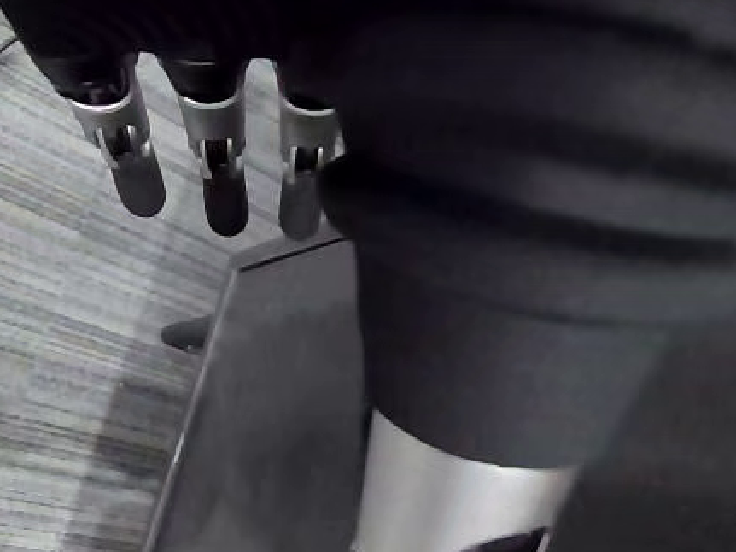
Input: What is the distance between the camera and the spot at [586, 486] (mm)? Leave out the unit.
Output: 155
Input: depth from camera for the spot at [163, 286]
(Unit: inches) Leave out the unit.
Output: 23.5
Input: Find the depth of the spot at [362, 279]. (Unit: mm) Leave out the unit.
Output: 69
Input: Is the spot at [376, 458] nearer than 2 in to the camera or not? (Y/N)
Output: N
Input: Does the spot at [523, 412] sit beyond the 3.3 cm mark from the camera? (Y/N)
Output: Y
